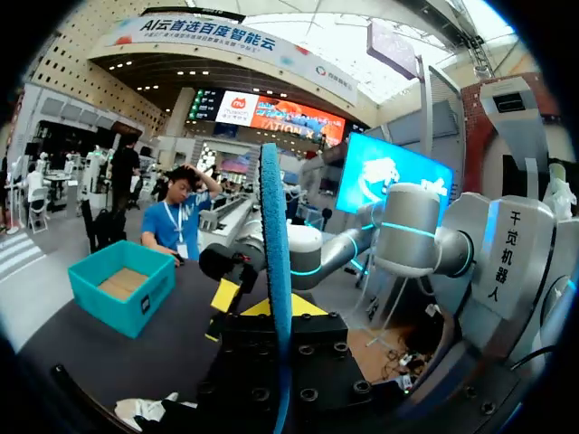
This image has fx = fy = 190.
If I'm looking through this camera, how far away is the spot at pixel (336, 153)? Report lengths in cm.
approx. 575.1 cm
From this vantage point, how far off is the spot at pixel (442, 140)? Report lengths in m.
approx. 1.855 m
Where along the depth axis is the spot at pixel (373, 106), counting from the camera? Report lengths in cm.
approx. 598.8 cm
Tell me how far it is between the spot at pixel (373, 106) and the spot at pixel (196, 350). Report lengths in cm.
approx. 825.0 cm
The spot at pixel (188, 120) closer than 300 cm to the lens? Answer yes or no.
no
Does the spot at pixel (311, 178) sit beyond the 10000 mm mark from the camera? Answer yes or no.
no
